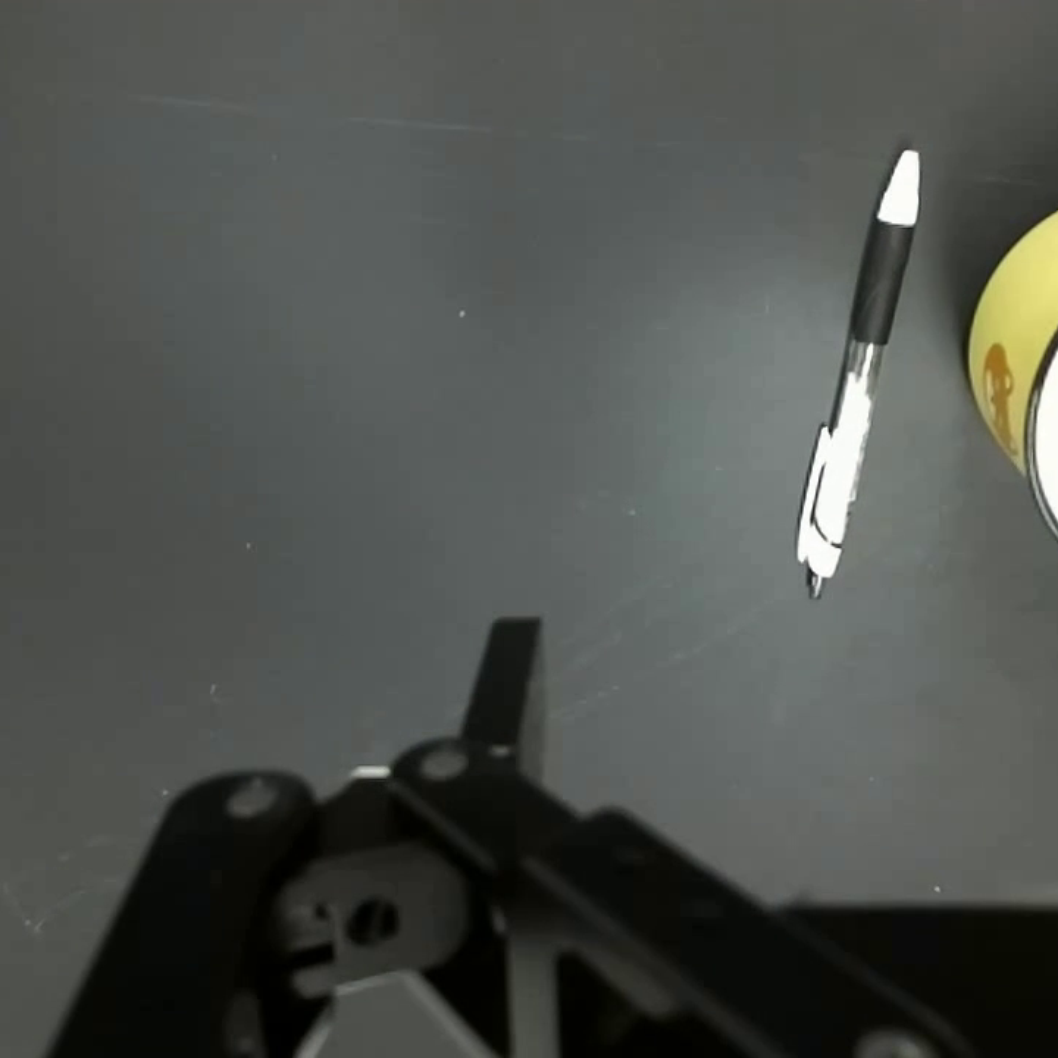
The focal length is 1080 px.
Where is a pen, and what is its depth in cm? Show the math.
Location: (885, 259)
Opposite edges: (808, 590), (905, 151)
Apparent span = √((905 − 808)² + (590 − 151)²) = 450 px
True span ≈ 13.9 cm
Distance = focal length × true span ÷ apparent span = 1080 × 13.9 ÷ 450 = 33.4 cm
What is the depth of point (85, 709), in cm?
39.3
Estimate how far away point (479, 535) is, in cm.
35.8
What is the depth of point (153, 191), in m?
0.32
